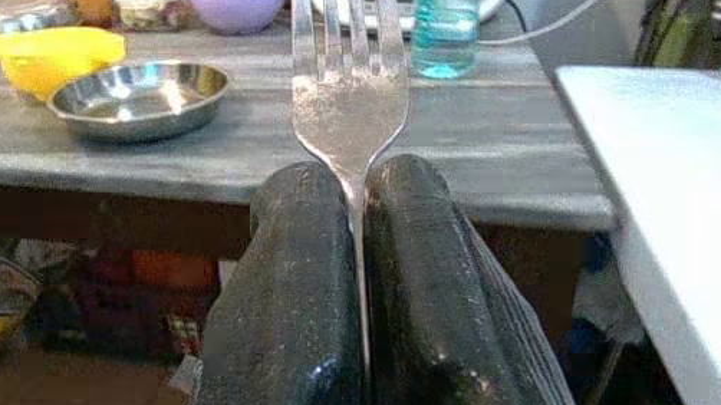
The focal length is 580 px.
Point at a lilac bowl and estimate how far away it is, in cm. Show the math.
Position in the image: (250, 10)
Edge pixels: (197, 12), (281, 5)
Apparent span = √((281 − 197)² + (12 − 5)²) = 84 px
True span ≈ 11.5 cm
Depth = focal length × true span / apparent span = 580 × 11.5 / 84 = 79.4 cm
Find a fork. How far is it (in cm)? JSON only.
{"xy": [349, 94], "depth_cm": 11.9}
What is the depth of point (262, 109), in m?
0.529
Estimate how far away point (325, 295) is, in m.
0.062
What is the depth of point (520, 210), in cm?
37.8
